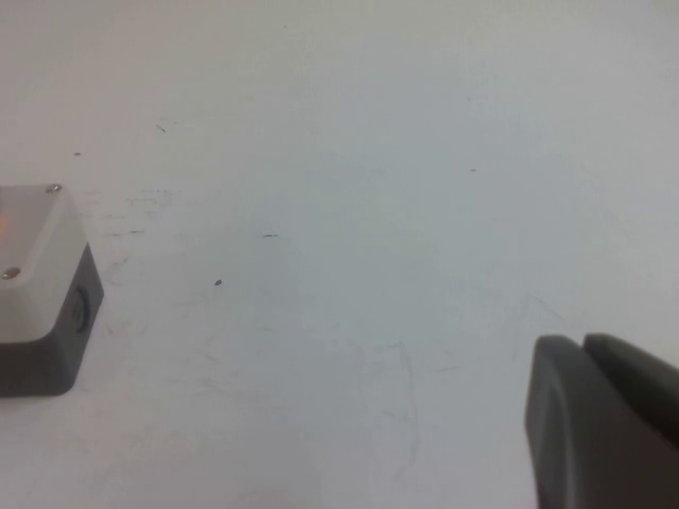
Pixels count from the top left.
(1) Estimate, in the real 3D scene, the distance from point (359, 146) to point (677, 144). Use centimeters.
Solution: 21.5
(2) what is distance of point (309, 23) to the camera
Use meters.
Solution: 0.633
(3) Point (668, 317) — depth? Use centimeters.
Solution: 31.2
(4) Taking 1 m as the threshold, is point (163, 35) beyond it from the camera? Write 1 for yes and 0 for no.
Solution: 0
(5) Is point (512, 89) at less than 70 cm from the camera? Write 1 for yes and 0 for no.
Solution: 1
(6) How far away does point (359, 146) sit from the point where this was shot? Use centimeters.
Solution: 44.7
